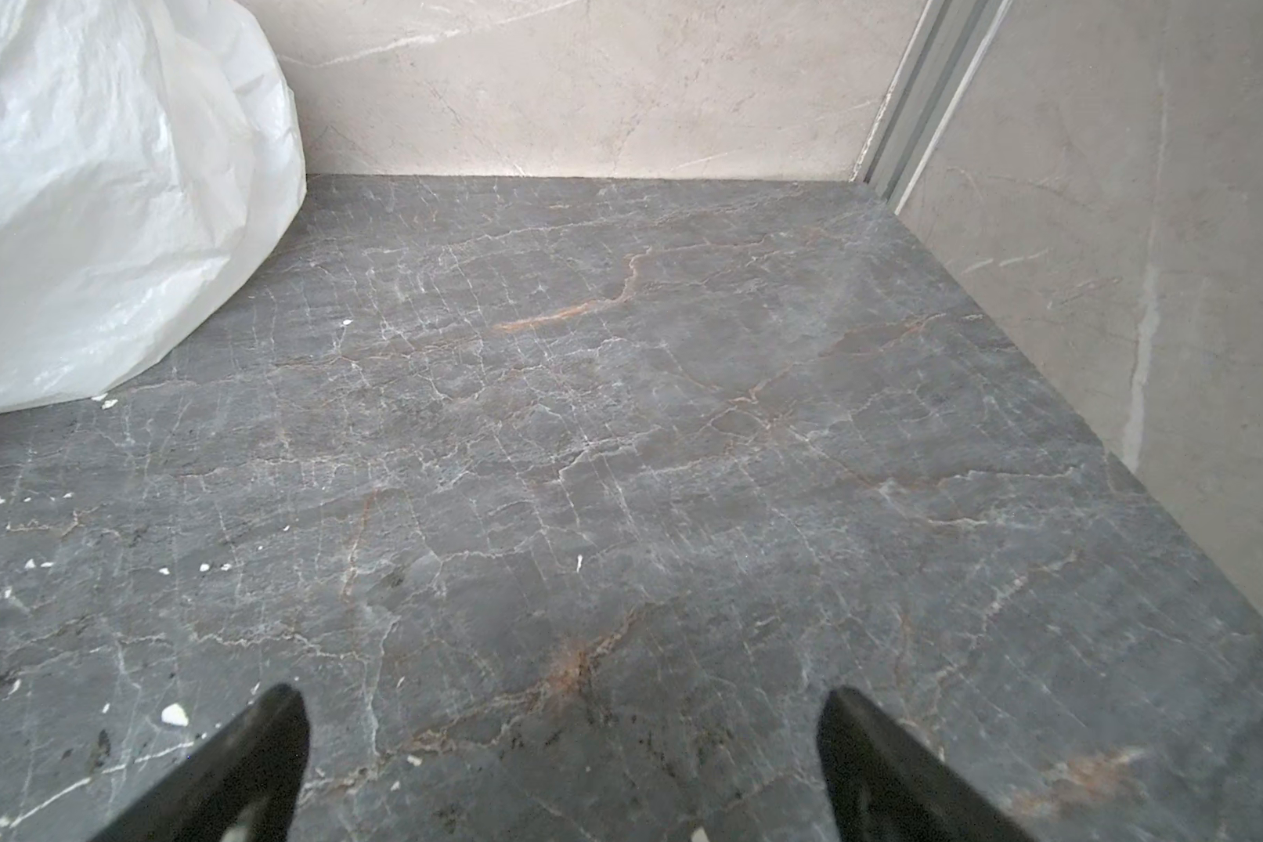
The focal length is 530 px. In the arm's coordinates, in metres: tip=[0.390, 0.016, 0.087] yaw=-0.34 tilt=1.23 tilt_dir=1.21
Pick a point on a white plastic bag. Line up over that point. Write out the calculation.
White plastic bag: at (79, 175)
Spot straight below the gripper: (547, 800)
Gap right in the picture ≈ -0.171 m
Gap up in the picture ≈ 0.159 m
Picture right, in the arm's axes = (cos(yaw), sin(yaw)) = (cos(-0.34), sin(-0.34)) = (0.943, -0.333)
Picture up, in the arm's axes = (-sin(yaw), cos(yaw)) = (0.333, 0.943)
Move = gap right × picture right + gap up × picture up = -0.171 × (0.943, -0.333) + 0.159 × (0.333, 0.943) = (-0.108, 0.207) m
New position = tip + move = (0.390, 0.016) + (-0.108, 0.207) = (0.282, 0.223) m
Length of the move = √((-0.108)² + 0.207²) = 0.233 m
Already lined up (within 0.02 m)? 0.233 ≥ 0.02, so no
